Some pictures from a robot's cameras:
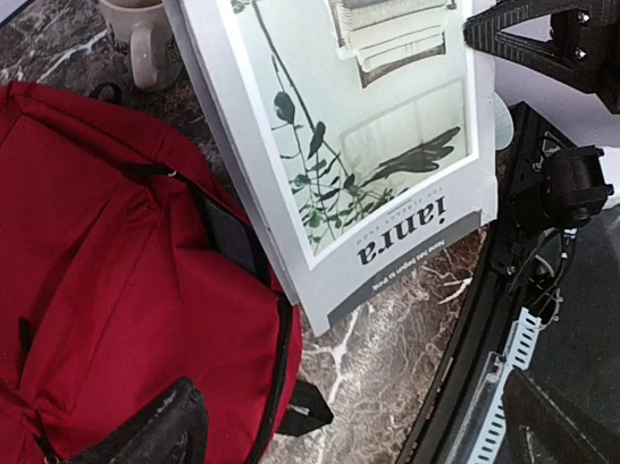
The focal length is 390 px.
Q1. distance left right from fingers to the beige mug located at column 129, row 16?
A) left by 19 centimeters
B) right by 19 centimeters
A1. A)

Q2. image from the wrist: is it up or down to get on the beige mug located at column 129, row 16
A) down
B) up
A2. B)

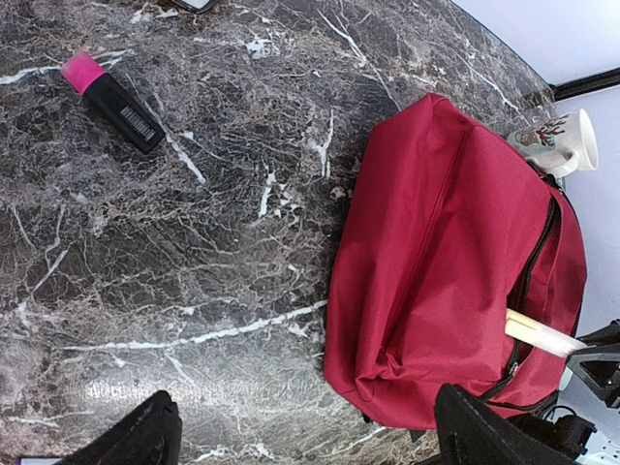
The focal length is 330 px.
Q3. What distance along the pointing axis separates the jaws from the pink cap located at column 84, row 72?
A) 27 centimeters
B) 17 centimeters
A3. B)

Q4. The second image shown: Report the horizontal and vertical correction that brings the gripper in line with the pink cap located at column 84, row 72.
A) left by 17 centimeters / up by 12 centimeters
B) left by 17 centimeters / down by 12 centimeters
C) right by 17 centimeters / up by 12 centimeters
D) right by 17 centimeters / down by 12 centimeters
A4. A)

